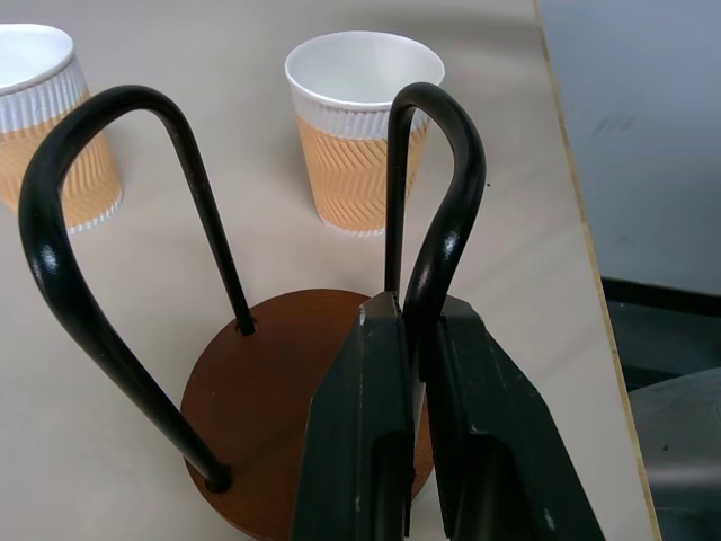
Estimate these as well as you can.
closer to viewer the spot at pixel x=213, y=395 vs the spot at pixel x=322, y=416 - The spot at pixel x=322, y=416
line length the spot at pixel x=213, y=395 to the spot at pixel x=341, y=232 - 0.118 metres
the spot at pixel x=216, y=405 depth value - 0.161 metres
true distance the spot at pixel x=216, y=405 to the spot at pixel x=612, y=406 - 0.161 metres
